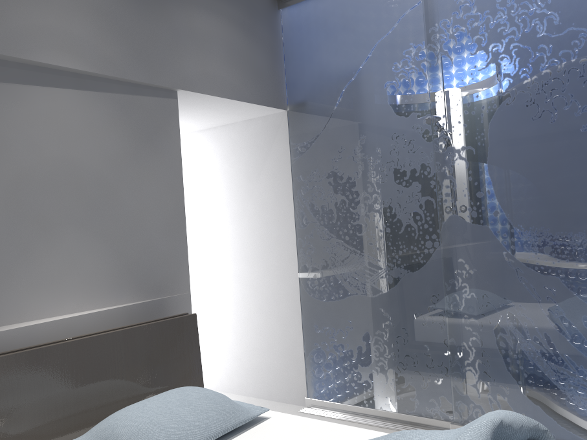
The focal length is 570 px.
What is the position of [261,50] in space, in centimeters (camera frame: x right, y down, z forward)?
(-21, -110, 369)

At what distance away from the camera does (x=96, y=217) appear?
2.68 meters

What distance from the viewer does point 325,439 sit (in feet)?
7.01

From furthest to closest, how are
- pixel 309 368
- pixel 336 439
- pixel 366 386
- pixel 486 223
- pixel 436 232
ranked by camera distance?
1. pixel 309 368
2. pixel 366 386
3. pixel 436 232
4. pixel 486 223
5. pixel 336 439

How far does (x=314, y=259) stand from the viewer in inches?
148

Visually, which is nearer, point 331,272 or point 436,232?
point 436,232

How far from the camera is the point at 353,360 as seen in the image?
3.60m

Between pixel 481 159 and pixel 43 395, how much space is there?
2339 millimetres

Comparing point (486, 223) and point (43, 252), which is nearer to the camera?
point (43, 252)

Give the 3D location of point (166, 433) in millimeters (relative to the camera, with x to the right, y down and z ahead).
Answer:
(-448, 751, 2018)

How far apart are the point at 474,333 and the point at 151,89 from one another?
214 cm

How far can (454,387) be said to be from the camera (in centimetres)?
317

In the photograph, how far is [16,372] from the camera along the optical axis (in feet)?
6.98

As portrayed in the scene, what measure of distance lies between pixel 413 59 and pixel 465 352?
65.3 inches

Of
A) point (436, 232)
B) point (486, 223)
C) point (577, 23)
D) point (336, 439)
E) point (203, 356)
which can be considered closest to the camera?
point (336, 439)

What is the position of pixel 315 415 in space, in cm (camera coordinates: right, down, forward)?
(14, 125, 368)

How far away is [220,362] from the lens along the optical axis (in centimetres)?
436

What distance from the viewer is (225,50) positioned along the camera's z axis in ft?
11.2

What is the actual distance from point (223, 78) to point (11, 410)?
2.09m

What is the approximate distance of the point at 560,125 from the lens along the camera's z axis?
279 centimetres

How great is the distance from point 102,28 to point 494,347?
8.32 feet

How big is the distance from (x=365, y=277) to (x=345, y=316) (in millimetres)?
295

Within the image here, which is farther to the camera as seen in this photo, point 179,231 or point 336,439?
point 179,231
